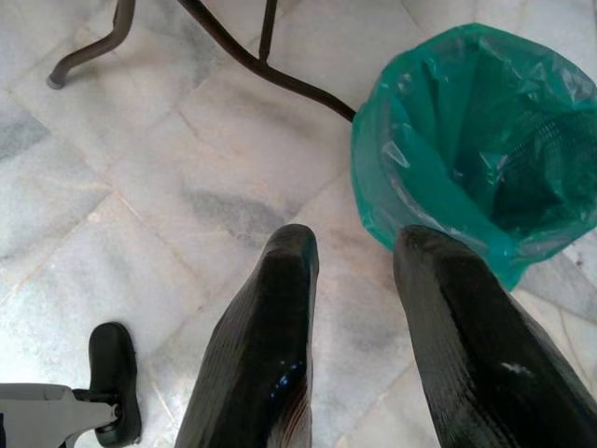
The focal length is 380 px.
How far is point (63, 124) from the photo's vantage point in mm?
732

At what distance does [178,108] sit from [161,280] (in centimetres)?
33.6

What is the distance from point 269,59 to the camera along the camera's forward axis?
76.4 cm

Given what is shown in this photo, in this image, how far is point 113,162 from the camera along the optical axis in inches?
28.03

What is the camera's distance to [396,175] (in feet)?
1.380

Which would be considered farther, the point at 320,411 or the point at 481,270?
the point at 320,411

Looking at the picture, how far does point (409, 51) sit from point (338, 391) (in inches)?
20.81

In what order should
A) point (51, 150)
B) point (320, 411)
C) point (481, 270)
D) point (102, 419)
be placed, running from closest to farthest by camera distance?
point (481, 270)
point (102, 419)
point (320, 411)
point (51, 150)

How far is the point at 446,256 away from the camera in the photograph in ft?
0.243

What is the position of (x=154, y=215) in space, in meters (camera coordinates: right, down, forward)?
(-0.271, -0.009, 0.688)

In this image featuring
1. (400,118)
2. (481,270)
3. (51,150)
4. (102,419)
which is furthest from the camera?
(51,150)

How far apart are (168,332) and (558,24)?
1012 millimetres

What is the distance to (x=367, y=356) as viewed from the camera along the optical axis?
0.642 m

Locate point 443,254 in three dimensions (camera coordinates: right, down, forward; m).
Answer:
(0.028, 0.007, 0.075)

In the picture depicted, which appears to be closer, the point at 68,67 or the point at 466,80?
the point at 466,80

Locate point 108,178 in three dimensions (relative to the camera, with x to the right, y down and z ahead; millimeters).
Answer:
(-365, -78, 704)

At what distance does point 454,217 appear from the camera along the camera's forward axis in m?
0.412

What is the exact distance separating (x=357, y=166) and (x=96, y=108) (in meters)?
0.563

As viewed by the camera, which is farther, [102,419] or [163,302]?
[163,302]

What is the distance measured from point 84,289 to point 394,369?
0.557 metres

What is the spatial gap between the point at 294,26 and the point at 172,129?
1.092 ft

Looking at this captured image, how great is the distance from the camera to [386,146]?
423 millimetres

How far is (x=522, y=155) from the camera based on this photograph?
21.32 inches
